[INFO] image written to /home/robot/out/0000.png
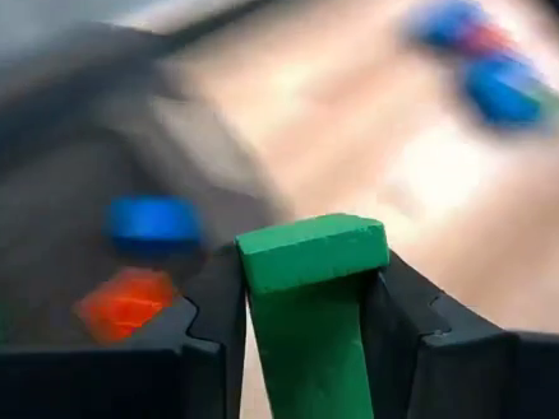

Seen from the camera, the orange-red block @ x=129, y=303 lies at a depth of 19.1 cm.
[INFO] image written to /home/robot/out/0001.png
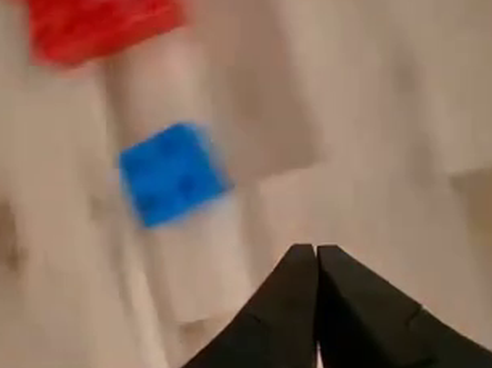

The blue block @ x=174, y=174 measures 3.9 cm across.
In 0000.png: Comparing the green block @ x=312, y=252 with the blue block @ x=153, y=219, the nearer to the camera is the green block.
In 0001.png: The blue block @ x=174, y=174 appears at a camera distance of 20.6 cm.
